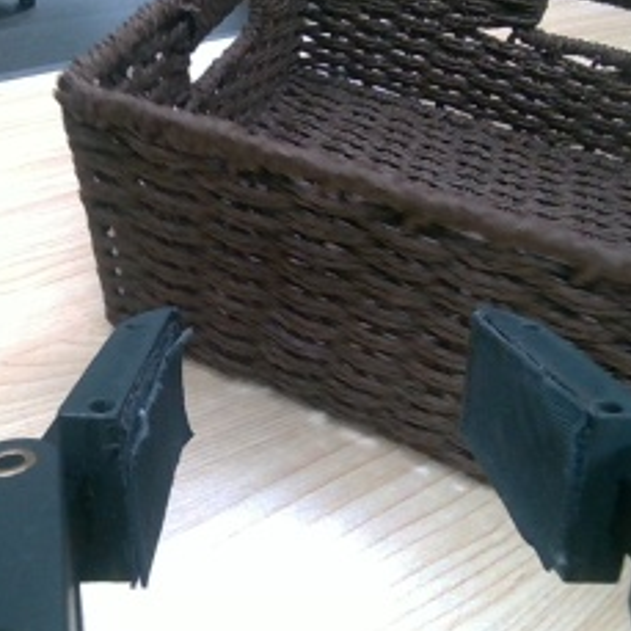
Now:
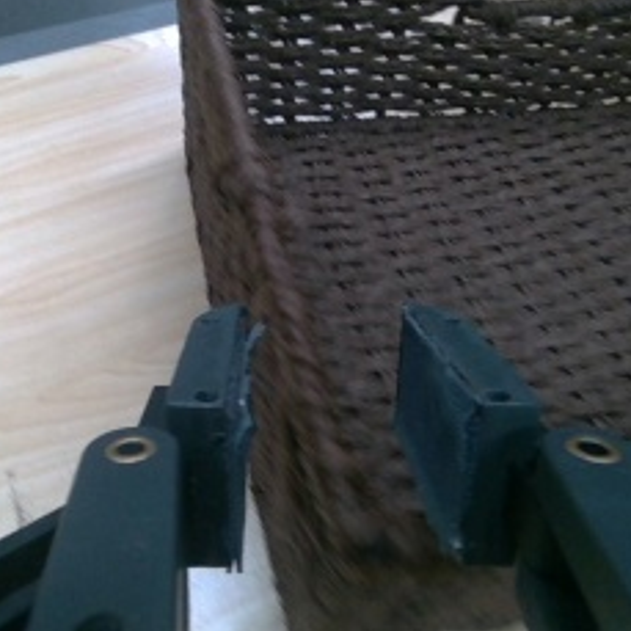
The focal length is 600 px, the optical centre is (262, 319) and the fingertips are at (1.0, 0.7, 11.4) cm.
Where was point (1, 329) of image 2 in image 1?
out of view
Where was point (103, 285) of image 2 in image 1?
[68, 269]
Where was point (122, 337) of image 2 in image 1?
[82, 313]
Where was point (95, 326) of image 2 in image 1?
[58, 304]
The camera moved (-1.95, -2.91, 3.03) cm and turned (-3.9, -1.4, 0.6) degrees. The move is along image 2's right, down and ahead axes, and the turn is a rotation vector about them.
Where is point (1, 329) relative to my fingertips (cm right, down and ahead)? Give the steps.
Same point in image 1: out of view, so can't triangulate
Estimated depth ≈ 25.5 cm
Right of the camera = (x - centre x) · depth / focal length = (1 - 262) · 25.5 / 600 = -11.1 cm
Down from the camera = (y - centre y) · depth / focal length = (329 - 319) · 25.5 / 600 = 0.4 cm
Offset = (right, down, depth) - fingertips = (-11.1, 0.4, 25.5) - (1.0, 0.7, 11.4) = (-12.1, -0.3, 14.1) cm
Between the fingers? no
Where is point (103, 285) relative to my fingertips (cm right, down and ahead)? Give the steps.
Same point in image 1: (68, 269)
Lens distortion: small
Corrected for the turn = (68, 269) rotated by (3.9, 1.4, -0.6) degrees = (82, 230)
Shift in y = 230 - 285 = -55 px
Pixels from centre = 230 - 319 = -89 px
Depth = (focal length · move down - pixels from centre · move ahead) / shift = (600 · (-2.91) - (-89) · 3.03) / (-55) = (-1746 - (-269.67)) / (-55) = -1476.33 / (-55) = 26.8 cm
Right of the camera = (x - centre x) · depth / focal length = (103 - 262) · 26.8 / 600 = -7.1 cm
Down from the camera = (y - centre y) · depth / focal length = (285 - 319) · 26.8 / 600 = -1.5 cm
Offset = (right, down, depth) - fingertips = (-7.1, -1.5, 26.8) - (1.0, 0.7, 11.4) = (-8.1, -2.2, 15.4) cm
Between the fingers? no
